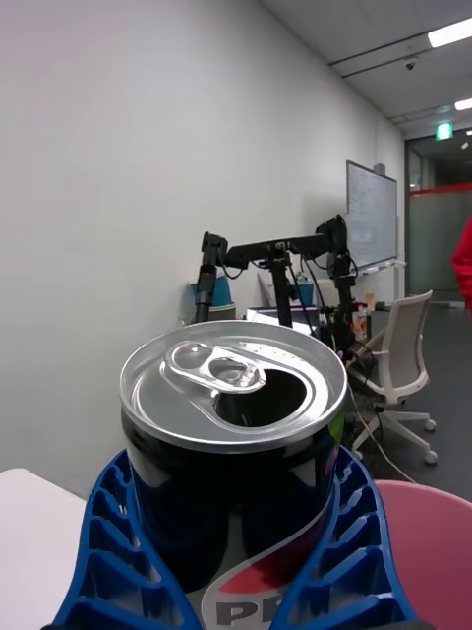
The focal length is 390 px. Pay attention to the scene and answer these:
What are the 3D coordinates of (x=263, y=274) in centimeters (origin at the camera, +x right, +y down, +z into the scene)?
(20.7, -29.8, 264.4)

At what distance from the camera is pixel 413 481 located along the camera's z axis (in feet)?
6.46

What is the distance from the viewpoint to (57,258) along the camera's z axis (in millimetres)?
1422

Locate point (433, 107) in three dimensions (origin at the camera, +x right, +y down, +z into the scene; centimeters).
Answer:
(268.9, -281.8, 510.3)

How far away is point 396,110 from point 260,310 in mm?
4535

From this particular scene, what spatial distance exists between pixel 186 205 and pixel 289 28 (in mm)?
2058

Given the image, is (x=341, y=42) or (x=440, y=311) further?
(x=440, y=311)

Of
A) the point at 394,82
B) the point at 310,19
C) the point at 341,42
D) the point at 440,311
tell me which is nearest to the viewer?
the point at 310,19

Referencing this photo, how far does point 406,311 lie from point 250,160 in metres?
1.34

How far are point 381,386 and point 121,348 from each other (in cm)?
140.7

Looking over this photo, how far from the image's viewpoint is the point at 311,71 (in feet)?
10.64

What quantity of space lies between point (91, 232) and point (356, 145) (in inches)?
142.87

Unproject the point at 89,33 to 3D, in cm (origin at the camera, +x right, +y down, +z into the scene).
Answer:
(-56.9, -113.1, 151.5)

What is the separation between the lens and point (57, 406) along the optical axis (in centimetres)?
143.4

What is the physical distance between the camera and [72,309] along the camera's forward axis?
147.5cm

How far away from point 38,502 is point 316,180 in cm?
324.2

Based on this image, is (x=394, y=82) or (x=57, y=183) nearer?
(x=57, y=183)

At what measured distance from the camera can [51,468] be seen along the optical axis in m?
1.42

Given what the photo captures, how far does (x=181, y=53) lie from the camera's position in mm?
1939

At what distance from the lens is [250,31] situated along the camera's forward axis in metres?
2.46

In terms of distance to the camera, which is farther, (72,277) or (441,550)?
(72,277)

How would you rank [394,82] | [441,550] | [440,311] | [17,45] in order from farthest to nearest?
[440,311], [394,82], [17,45], [441,550]

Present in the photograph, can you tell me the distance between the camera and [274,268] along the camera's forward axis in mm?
861
